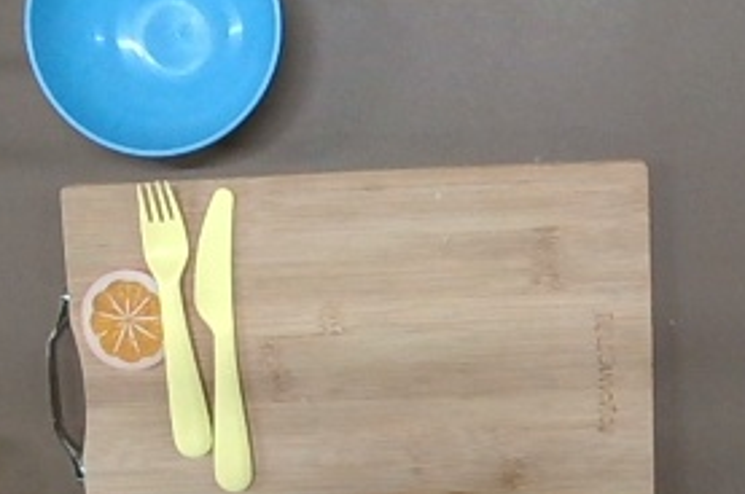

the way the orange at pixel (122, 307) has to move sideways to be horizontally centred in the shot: right.
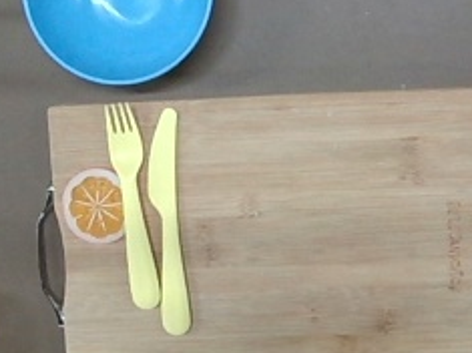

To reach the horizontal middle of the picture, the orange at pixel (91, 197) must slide right.
